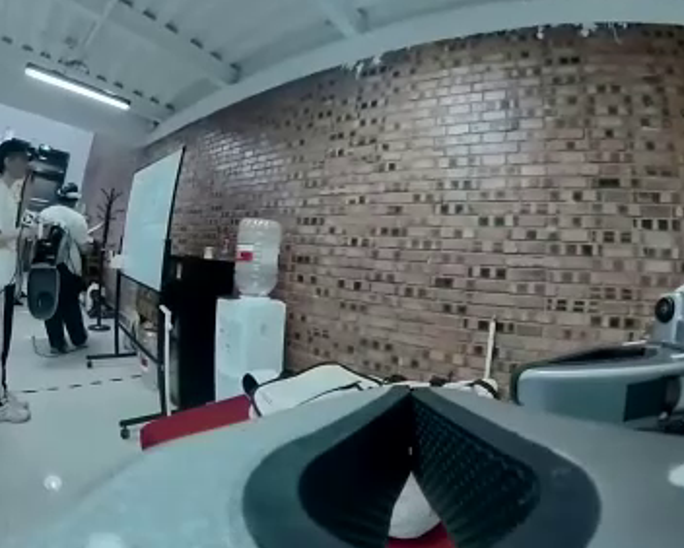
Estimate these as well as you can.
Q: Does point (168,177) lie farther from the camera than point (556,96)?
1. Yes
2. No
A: 1. Yes
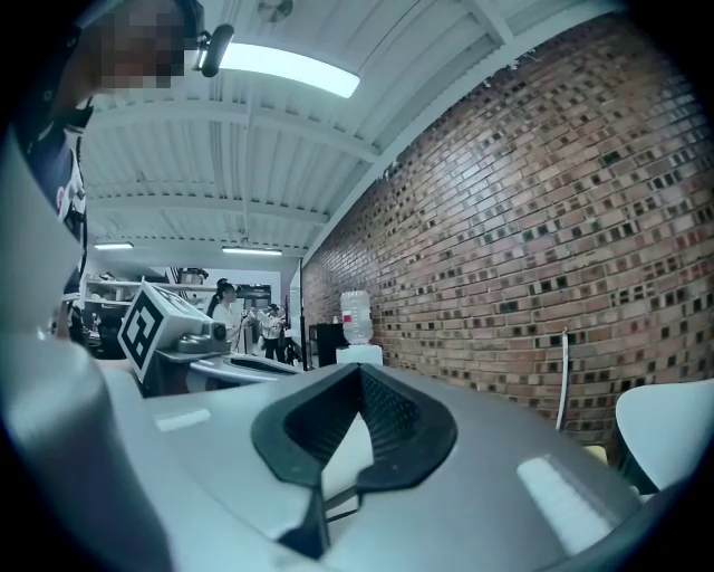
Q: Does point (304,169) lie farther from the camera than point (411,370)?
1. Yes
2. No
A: 1. Yes
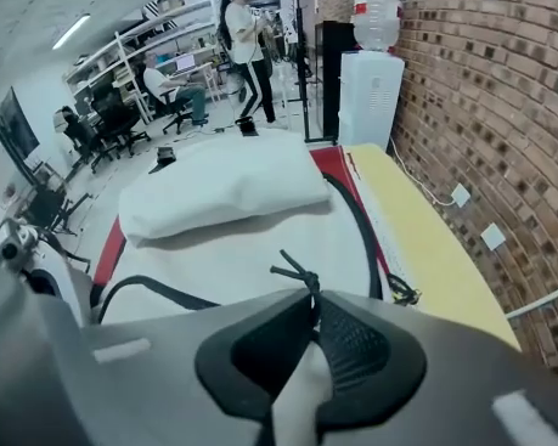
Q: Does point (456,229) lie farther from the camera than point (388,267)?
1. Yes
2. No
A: 1. Yes
